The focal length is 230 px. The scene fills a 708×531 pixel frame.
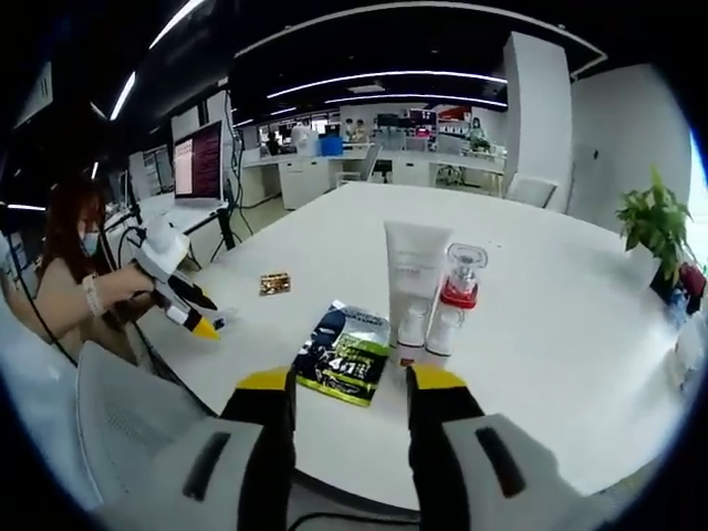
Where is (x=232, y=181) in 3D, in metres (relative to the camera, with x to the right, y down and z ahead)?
(-1.965, -1.364, 3.318)

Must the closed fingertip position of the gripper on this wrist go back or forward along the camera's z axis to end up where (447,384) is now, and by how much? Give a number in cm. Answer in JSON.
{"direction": "back", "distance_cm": 4.6}

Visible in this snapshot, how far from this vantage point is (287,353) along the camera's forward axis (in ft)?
1.010

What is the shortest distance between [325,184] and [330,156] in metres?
0.369

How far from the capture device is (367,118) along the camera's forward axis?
503.1 centimetres

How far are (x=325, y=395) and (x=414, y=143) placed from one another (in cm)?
447.2

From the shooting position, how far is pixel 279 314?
38.0 centimetres

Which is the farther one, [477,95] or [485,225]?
[477,95]

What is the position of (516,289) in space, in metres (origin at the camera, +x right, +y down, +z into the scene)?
(0.331, 0.050, 0.383)

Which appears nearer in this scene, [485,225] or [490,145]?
[485,225]

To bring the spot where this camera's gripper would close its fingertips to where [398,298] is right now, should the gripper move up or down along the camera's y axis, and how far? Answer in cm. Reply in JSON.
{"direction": "up", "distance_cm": 2.2}

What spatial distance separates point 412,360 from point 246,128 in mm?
6495

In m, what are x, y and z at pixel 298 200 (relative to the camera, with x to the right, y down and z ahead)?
(-0.739, -0.876, 3.062)

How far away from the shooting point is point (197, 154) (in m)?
0.529

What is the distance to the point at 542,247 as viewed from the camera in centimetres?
52.2

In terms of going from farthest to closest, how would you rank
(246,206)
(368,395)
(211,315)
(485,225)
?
(246,206) → (485,225) → (211,315) → (368,395)

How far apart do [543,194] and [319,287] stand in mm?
1338

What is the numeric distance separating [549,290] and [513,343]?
0.680ft

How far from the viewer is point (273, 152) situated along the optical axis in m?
4.027

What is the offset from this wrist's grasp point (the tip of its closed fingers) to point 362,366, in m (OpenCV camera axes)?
(0.002, 0.076, 0.152)

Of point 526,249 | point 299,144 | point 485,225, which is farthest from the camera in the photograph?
point 299,144

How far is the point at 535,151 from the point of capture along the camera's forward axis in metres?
1.699

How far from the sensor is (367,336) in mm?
324

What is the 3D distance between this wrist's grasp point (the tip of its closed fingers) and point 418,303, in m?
0.099

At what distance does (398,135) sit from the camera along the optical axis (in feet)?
13.763

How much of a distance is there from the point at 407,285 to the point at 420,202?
0.727 m

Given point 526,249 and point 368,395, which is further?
point 526,249
